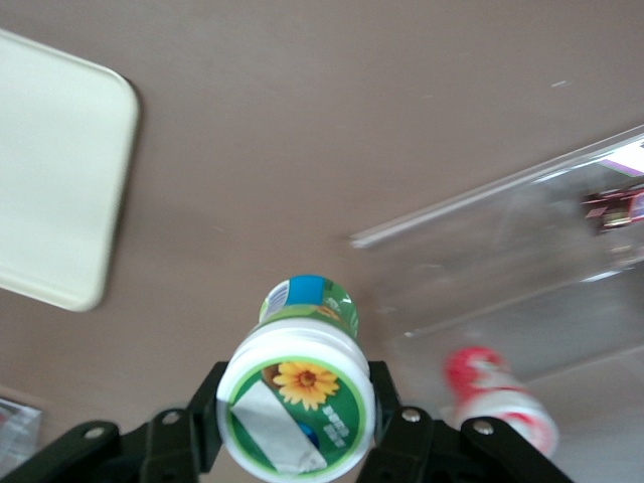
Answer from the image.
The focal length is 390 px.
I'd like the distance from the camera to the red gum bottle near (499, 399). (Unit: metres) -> Approximately 0.264 m.
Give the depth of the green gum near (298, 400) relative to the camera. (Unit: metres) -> 0.125 m, roughly.
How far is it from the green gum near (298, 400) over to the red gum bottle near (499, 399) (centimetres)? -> 19.8 cm or so.
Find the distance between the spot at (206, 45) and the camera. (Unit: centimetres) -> Maybe 37.2 cm.
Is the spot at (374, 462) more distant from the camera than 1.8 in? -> Yes
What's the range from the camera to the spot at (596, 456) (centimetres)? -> It's 45.8 cm away.
